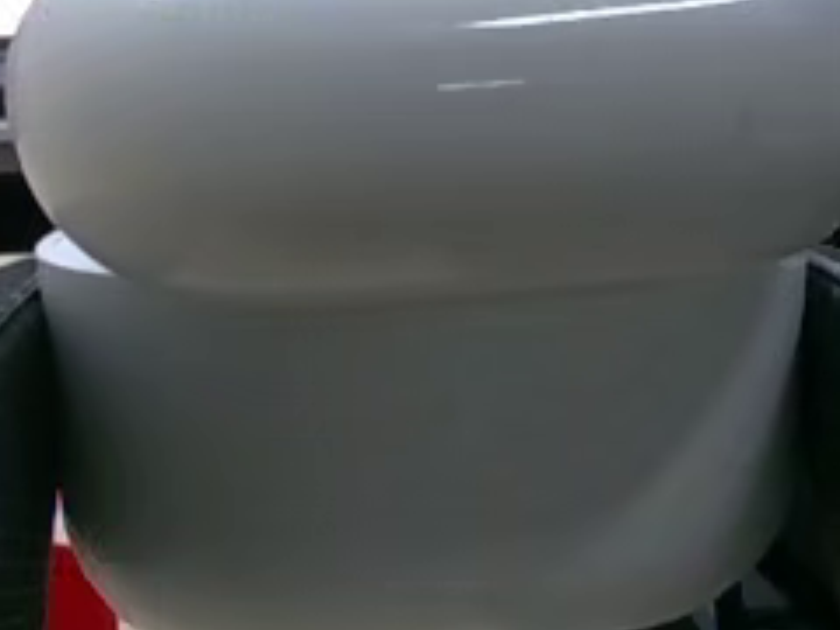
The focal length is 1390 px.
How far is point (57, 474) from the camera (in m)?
0.094
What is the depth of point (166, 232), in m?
0.080
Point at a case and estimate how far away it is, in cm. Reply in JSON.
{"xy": [467, 99], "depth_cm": 7.6}
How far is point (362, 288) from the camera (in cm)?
8.2
